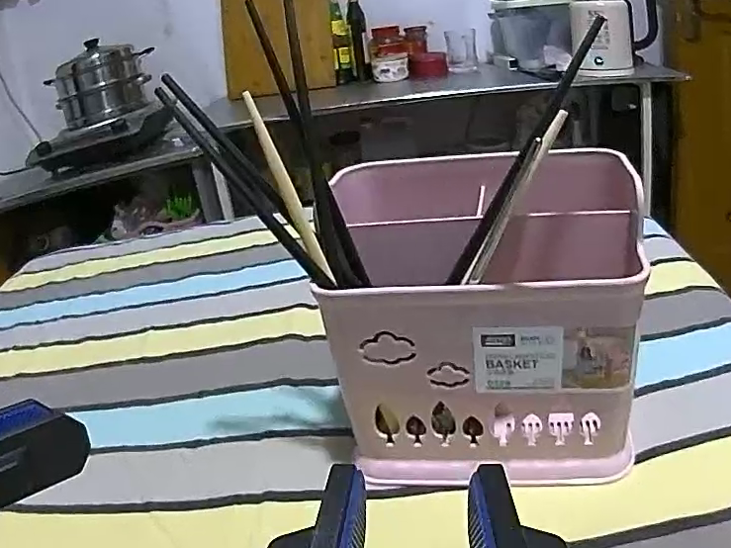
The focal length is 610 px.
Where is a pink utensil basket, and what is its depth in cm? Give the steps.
Position in the image: (516, 370)
Endpoints: (324, 319), (639, 315)
Span in the image = sqrt((639 - 324)^2 + (319 - 315)^2) = 315 px
True span ≈ 13.5 cm
Depth = focal length * true span / span in the image = 610 * 13.5 / 315 = 26.1 cm
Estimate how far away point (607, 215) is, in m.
0.266
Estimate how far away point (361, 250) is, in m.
0.292
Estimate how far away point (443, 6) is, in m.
1.531
